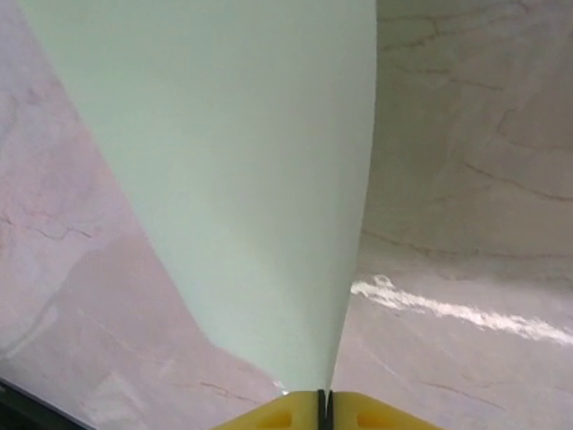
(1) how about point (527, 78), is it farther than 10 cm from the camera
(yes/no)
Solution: No
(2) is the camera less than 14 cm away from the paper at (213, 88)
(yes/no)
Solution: Yes
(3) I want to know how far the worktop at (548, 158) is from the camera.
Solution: 8.1 cm
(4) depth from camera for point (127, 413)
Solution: 26.7 cm
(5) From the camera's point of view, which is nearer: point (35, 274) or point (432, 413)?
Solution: Point (432, 413)
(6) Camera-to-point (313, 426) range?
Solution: 7.6 cm
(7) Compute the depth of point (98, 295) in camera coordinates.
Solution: 20.6 cm
